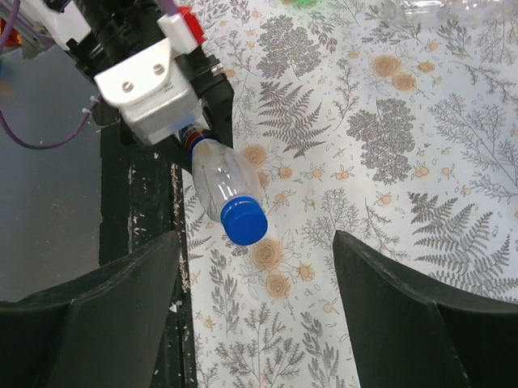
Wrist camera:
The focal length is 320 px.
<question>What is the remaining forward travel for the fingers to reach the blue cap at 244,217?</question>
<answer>4.6 centimetres ahead.</answer>
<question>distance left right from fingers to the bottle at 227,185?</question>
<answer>It comes to 2.3 centimetres to the left.</answer>
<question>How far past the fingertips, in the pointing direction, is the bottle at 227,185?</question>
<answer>Estimated 8.0 centimetres.</answer>
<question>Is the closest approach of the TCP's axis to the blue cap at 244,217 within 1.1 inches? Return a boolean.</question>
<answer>false</answer>
